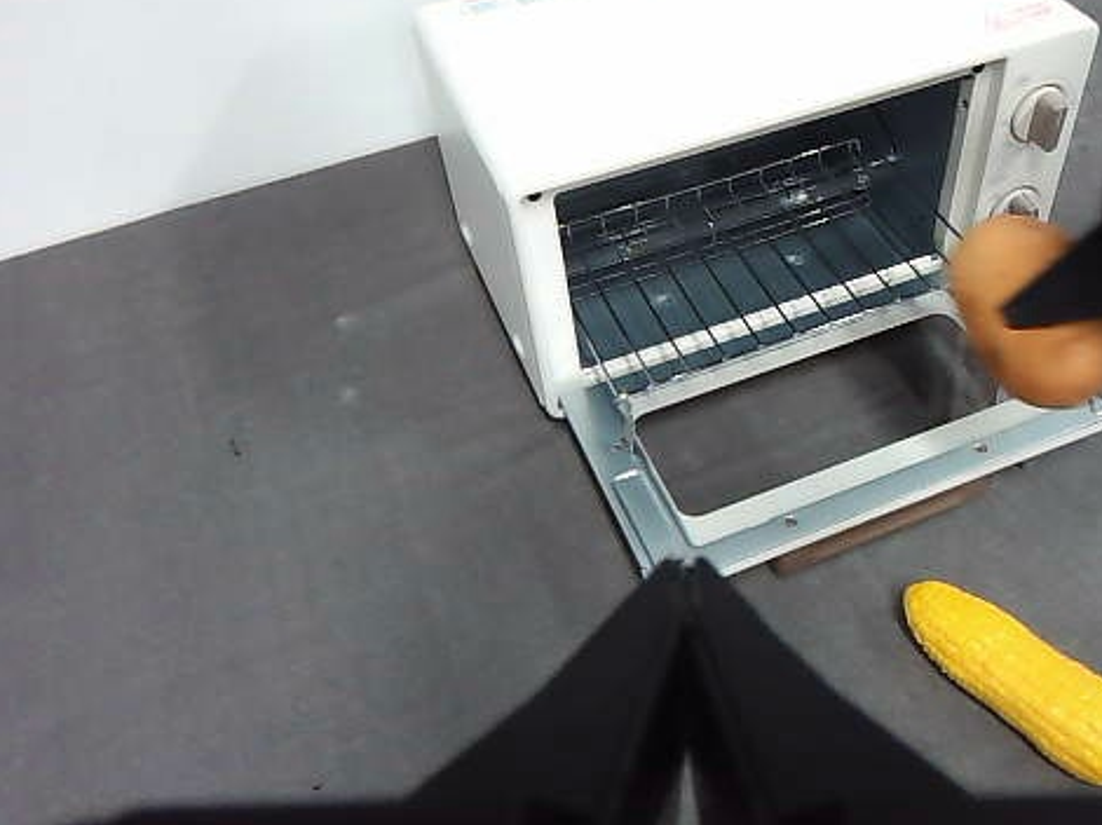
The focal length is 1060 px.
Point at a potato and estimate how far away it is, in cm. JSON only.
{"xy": [1053, 366], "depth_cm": 48.6}
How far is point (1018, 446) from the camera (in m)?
0.60
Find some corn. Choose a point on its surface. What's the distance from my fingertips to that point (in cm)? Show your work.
Where the fingertips would meet: at (691, 634), depth ≈ 12.3 cm
Corn: at (1065, 706), depth ≈ 50.5 cm
Ahead = object depth - fingertip depth = 50.5 - 12.3 = 38.2 cm
Right of the fingertips ≈ 17.9 cm
Down from the fingertips ≈ 12.5 cm
Straight-line distance = √(ahead² + right² + down²) = √(38.2² + 17.9² + 12.5²) = 44.0 cm
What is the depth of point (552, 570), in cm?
61.3
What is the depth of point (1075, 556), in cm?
61.0
